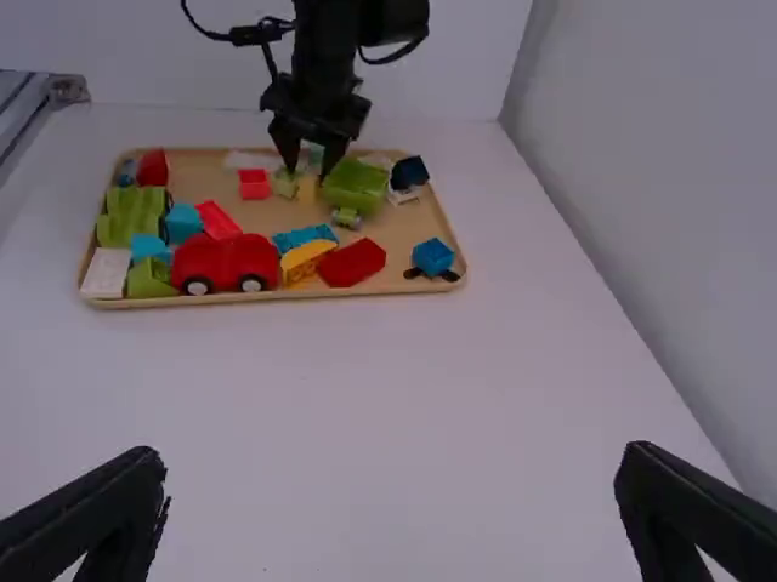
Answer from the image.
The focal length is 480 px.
On the horizontal interval spanning the centers of the yellow block at pixel x=298, y=263 and the green block at pixel x=149, y=275, which end, right or left, is the green block at pixel x=149, y=275 at? Format: JSON
Answer: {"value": "left"}
If the column index for the green block at pixel x=149, y=275 were accidentally copied from the yellow block at pixel x=298, y=263, would it be too large or too small, with columns numbered left to right? Format: JSON
Answer: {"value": "too large"}
Would taping a card over the right half of the image leave the red wheeled car mostly uncovered? Format: JSON
Answer: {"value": "yes"}
Starting from the centre of the picture, which direction leads away from the red wheeled car, right or left? Format: JSON
Answer: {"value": "right"}
